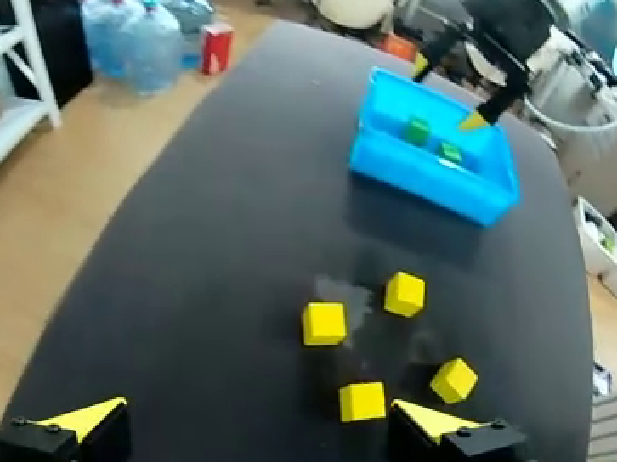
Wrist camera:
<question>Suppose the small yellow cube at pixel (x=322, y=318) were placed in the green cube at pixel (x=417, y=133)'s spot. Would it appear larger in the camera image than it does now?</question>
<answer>no</answer>
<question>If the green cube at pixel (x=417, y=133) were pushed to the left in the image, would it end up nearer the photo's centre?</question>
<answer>yes</answer>
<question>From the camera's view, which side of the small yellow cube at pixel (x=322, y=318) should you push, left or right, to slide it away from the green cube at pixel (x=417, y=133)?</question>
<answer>right</answer>
